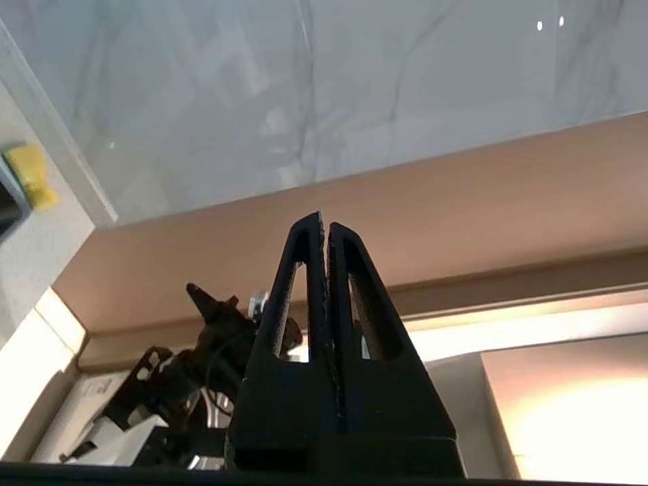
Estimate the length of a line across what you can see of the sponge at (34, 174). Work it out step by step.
Actual span ≈ 10.5 cm
Endpoints: (18, 145), (52, 206)
Apparent span = √((52 − 18)² + (206 − 145)²) = 70 px
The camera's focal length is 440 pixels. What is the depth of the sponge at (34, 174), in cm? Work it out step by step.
Distance from the camera = focal length × actual span / apparent span = 440 × 10.5 / 70 = 66.0 cm
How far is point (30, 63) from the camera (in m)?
0.673
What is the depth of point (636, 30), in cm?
53.7
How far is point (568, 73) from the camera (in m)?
0.571
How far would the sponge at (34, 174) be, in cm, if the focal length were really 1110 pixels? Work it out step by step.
Distance from the camera = focal length × actual span / apparent span = 1110 × 10.5 / 70 = 166.5 cm
